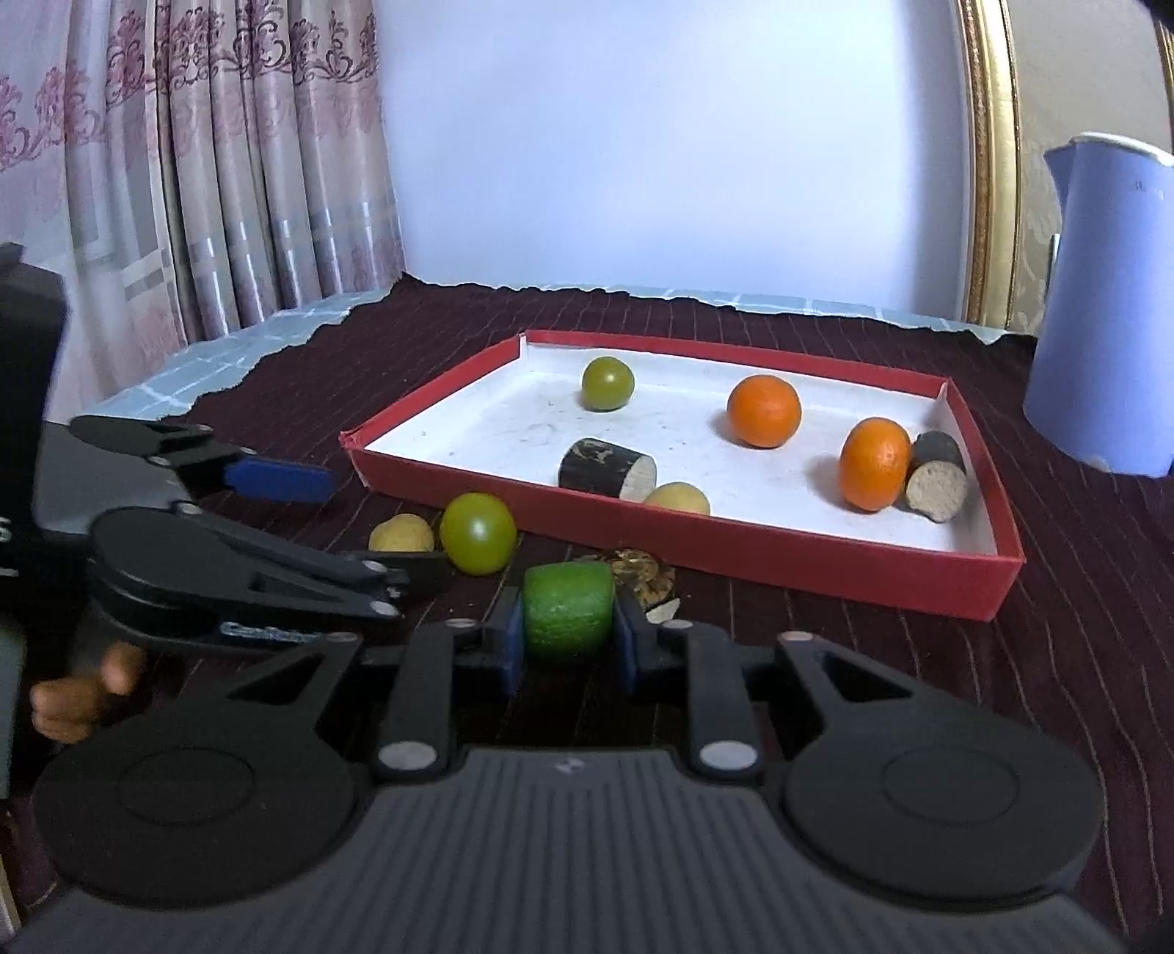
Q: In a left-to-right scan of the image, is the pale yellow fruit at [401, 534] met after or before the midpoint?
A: Before
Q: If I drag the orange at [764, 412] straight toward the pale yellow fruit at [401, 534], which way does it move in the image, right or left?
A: Left
